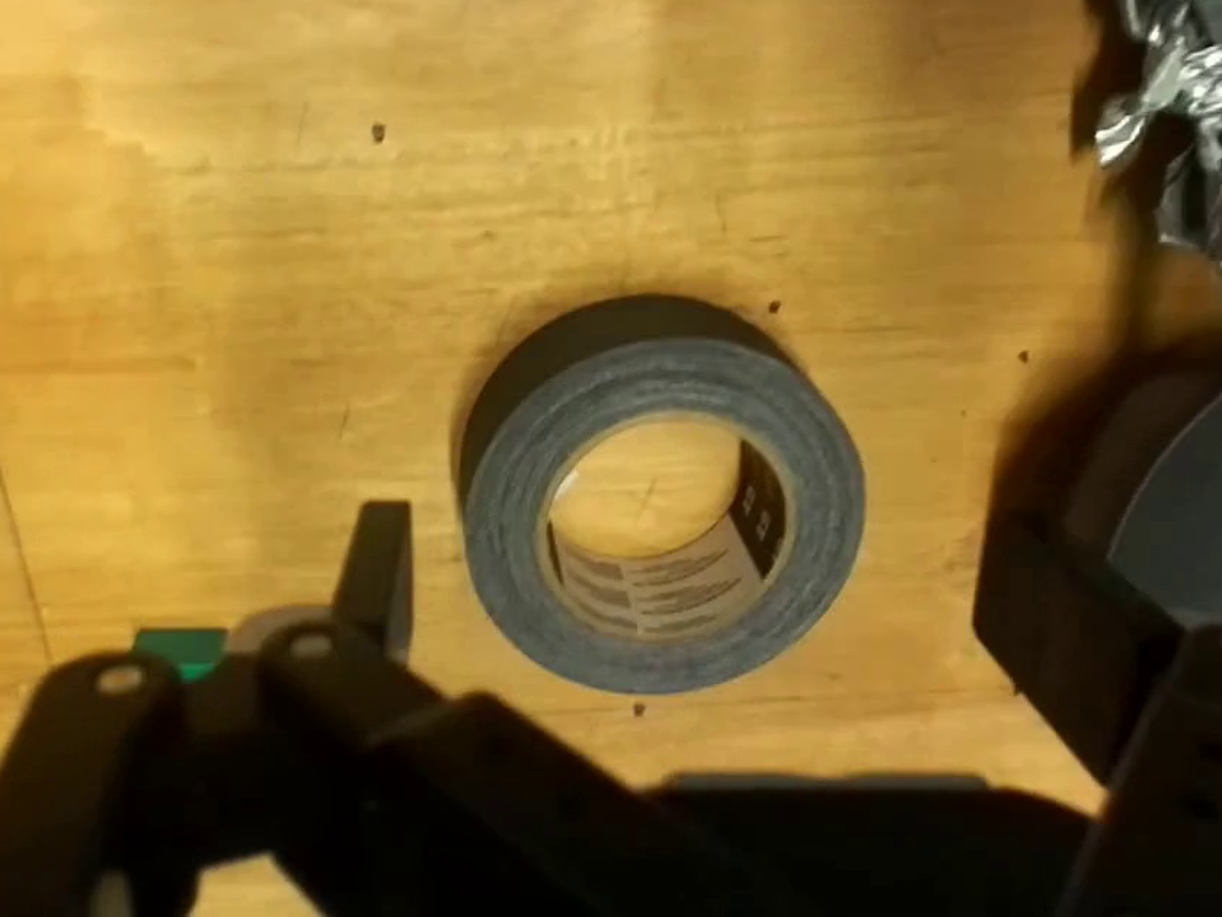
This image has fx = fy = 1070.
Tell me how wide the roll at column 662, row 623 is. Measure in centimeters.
12.3 centimeters

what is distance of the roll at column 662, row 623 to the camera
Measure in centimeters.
35.6 centimeters

